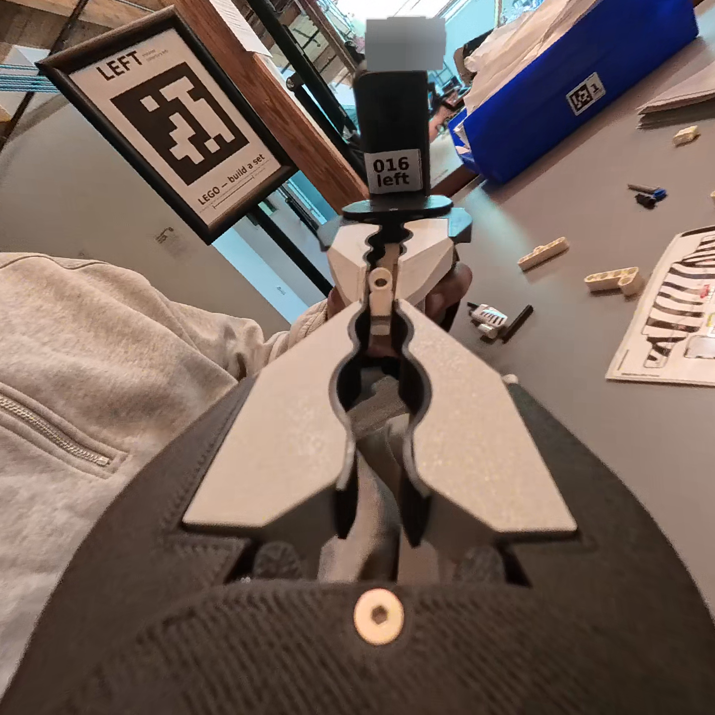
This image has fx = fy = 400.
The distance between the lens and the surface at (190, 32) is 0.67 m.
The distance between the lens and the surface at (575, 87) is 0.47 m.
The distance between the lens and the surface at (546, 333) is 0.24 m.
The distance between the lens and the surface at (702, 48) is 0.40 m.
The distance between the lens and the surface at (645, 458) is 0.15 m.
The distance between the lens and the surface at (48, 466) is 0.25 m.
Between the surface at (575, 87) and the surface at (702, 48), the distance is 0.12 m.
